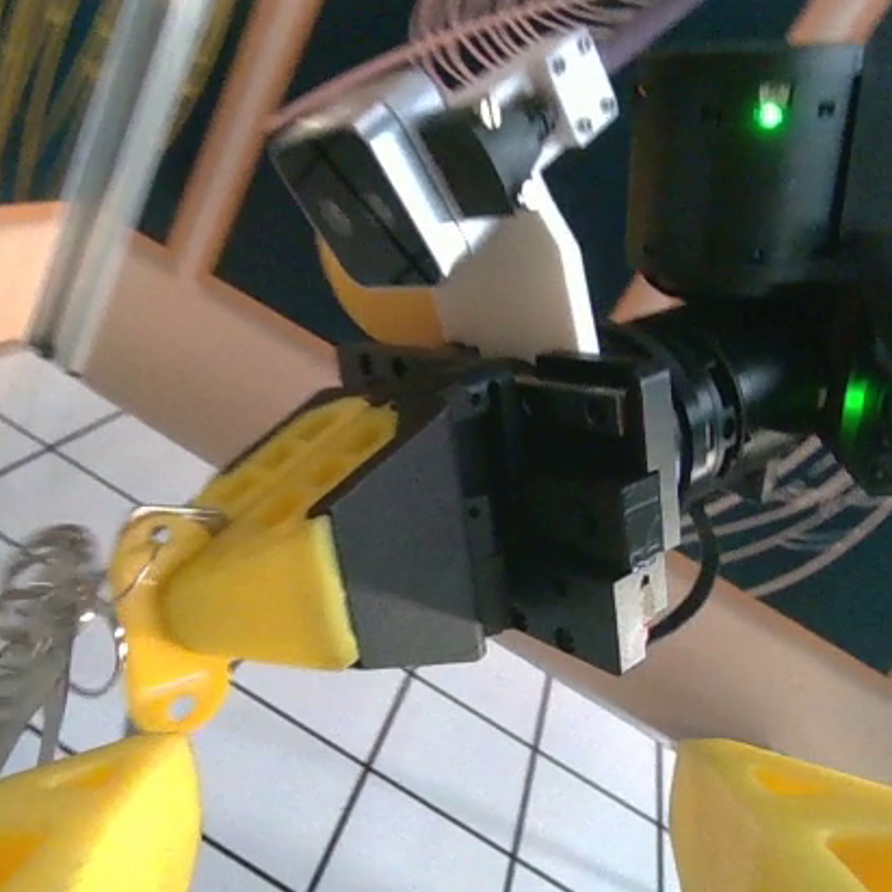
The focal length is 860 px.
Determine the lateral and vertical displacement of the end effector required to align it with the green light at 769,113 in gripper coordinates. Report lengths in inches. Move 3.3in to the right and 2.2in up.
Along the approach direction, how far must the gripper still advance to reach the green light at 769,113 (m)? Still 0.159m.
